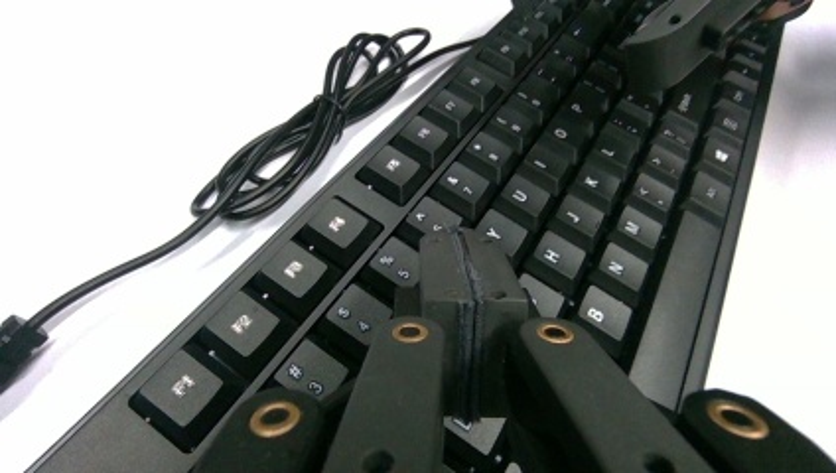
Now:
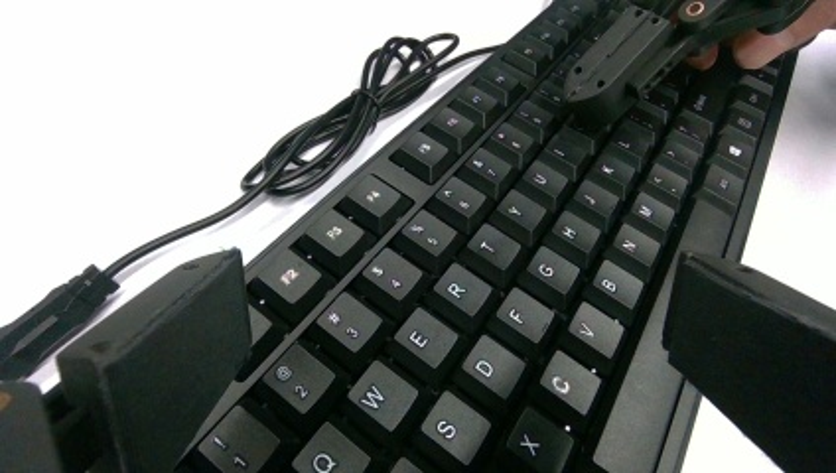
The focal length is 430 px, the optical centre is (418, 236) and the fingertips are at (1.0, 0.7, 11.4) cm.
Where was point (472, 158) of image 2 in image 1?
[446, 174]
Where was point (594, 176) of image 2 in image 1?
[578, 189]
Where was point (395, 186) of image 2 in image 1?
[362, 209]
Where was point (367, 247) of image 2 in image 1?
[331, 284]
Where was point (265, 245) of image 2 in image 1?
[213, 288]
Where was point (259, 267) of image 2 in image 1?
[206, 314]
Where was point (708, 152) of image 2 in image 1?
[695, 157]
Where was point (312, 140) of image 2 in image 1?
[271, 154]
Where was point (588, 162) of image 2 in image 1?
[571, 173]
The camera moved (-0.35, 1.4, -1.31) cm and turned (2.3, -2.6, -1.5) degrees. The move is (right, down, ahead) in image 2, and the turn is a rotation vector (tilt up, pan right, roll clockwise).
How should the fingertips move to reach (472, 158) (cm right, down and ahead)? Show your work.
Same point in image 1: (446, 174)
Lens distortion: small
Corrected for the turn = (446, 174) rotated by (-2.3, 2.6, 1.5) degrees = (467, 192)
Shift in y = 192 - 158 = 34 px
Pixels from centre = 192 - 236 = -44 px
Depth = (focal length * move down - pixels from centre * move ahead) / shift = (430 * 1.4 - (-44) * (-1.31)) / 34 = (602 - 57.64) / 34 = 544.36 / 34 = 16.0 cm
Right of the camera = (x - centre x) * depth / focal length = (472 - 418) * 16.0 / 430 = 2.0 cm
Down from the camera = (y - centre y) * depth / focal length = (158 - 236) * 16.0 / 430 = -2.9 cm
Offset = (right, down, depth) - fingertips = (2.0, -2.9, 16.0) - (1.0, 0.7, 11.4) = (1.0, -3.6, 4.6) cm
Between the fingers? no
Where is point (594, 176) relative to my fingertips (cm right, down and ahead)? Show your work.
Same point in image 1: (578, 189)
Lens distortion: small
Corrected for the turn = (578, 189) rotated by (-2.3, 2.6, 1.5) degrees = (601, 210)
Shift in y = 210 - 176 = 34 px
Pixels from centre = 210 - 236 = -26 px
Depth = (focal length * move down - pixels from centre * move ahead) / shift = (430 * 1.4 - (-26) * (-1.31)) / 34 = (602 - 34.06) / 34 = 567.94 / 34 = 16.7 cm
Right of the camera = (x - centre x) * depth / focal length = (594 - 418) * 16.7 / 430 = 6.8 cm
Down from the camera = (y - centre y) * depth / focal length = (176 - 236) * 16.7 / 430 = -2.3 cm
Offset = (right, down, depth) - fingertips = (6.8, -2.3, 16.7) - (1.0, 0.7, 11.4) = (5.8, -3.0, 5.3) cm
Between the fingers? no
